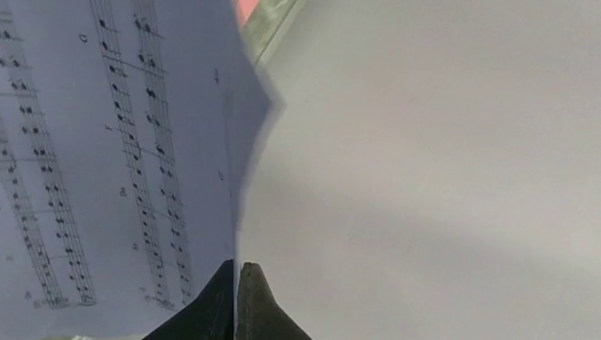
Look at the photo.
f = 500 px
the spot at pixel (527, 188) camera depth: 31.9cm
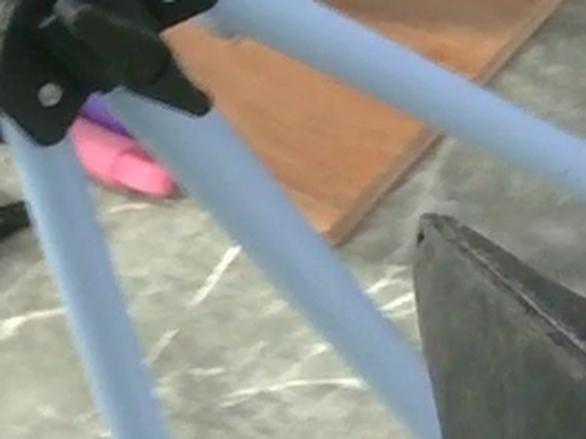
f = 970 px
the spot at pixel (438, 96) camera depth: 22.1cm
